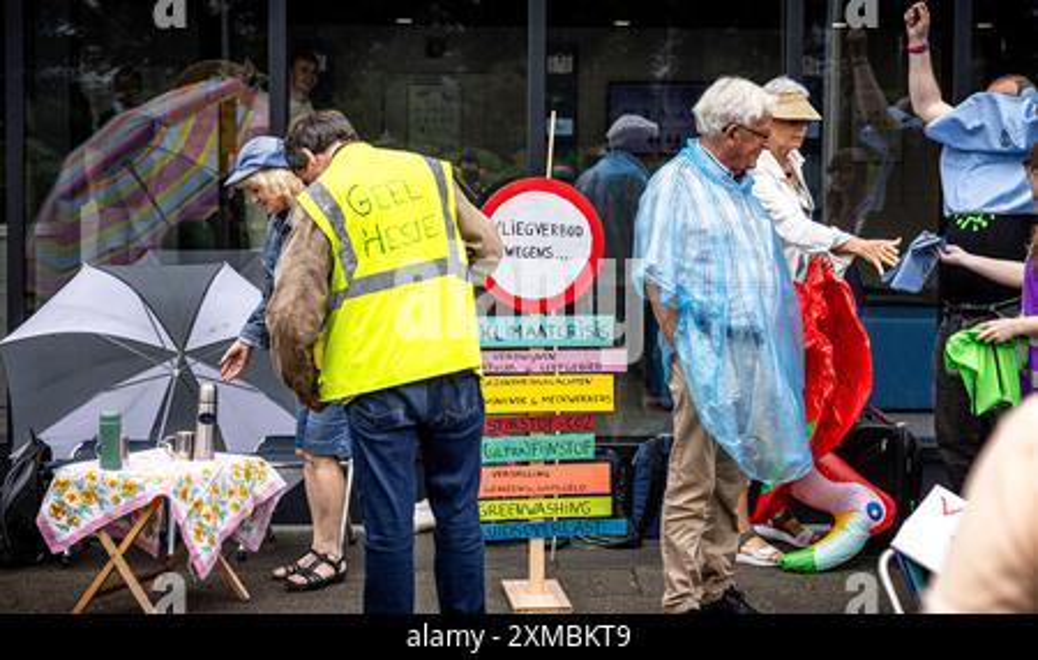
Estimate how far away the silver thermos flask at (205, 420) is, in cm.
1073.3
